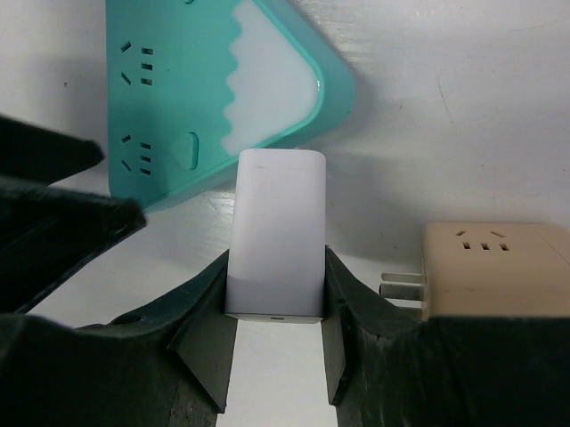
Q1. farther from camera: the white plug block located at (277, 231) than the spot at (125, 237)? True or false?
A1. false

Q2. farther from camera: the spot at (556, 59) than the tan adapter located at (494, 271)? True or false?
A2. true

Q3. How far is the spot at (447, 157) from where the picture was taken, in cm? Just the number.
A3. 15.8

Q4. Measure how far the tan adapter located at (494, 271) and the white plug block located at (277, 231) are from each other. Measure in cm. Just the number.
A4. 7.3

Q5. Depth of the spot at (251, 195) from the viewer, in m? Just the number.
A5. 0.115

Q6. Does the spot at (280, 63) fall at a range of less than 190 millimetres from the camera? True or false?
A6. true

